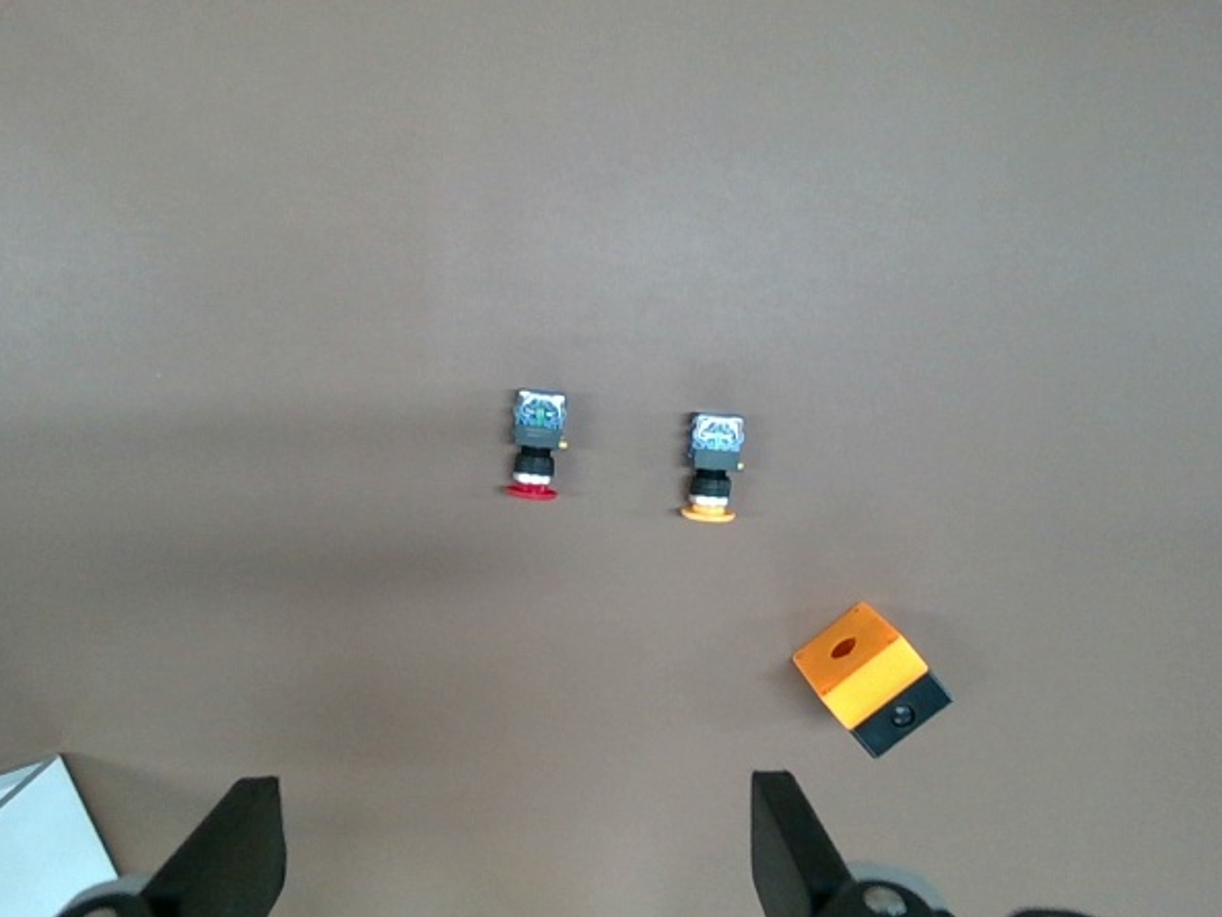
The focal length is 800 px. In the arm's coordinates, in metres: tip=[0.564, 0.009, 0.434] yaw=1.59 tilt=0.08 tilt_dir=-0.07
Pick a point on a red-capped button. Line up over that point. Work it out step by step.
Red-capped button: pixel (538, 446)
Going straight down, the gripper lands at: (552, 471)
Offset right in the image ≈ -0.010 m
Offset up in the image ≈ 0.018 m
Image right, in the arm's axes = (cos(yaw), sin(yaw)) = (cos(1.59), sin(1.59)) = (-0.019, 1.000)
Image up, in the arm's axes = (-sin(yaw), cos(yaw)) = (-1.000, -0.019)
Move = offset right × image right + offset up × image up = -0.010 × (-0.019, 1.000) + 0.018 × (-1.000, -0.019) = (-0.018, -0.010) m
New position = tip + move = (0.564, 0.009) + (-0.018, -0.010) = (0.546, -0.001) m
Distance to move = √((-0.018)² + (-0.010)²) = 0.021 m
Lined up before moving (within 0.02 m)? 0.021 ≥ 0.02, so no
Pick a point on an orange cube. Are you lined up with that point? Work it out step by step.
Orange cube: pixel (868, 676)
Going straight down, the gripper lands at: (552, 471)
Offset right in the image ≈ 0.217 m
Offset up in the image ≈ -0.140 m
Image right, in the arm's axes = (cos(yaw), sin(yaw)) = (cos(1.59), sin(1.59)) = (-0.019, 1.000)
Image up, in the arm's axes = (-sin(yaw), cos(yaw)) = (-1.000, -0.019)
Move = offset right × image right + offset up × image up = 0.217 × (-0.019, 1.000) + (-0.140) × (-1.000, -0.019) = (0.136, 0.220) m
New position = tip + move = (0.564, 0.009) + (0.136, 0.220) = (0.700, 0.229) m
Distance to move = √(0.136² + 0.220²) = 0.259 m
Lined up (within 0.02 m)? 0.259 ≥ 0.02, so no
